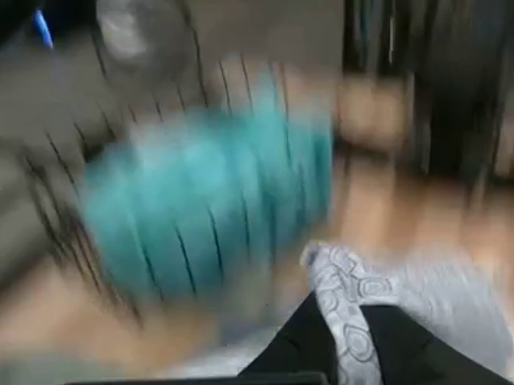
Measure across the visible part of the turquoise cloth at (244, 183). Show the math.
True span ≈ 25.1 cm
Opposite edges: (96, 247), (331, 146)
Span in pixels = sqrt((331 - 96)^2 + (247 - 146)^2) = 256 px
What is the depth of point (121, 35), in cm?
233.2
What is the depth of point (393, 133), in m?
0.572
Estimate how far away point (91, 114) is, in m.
2.250
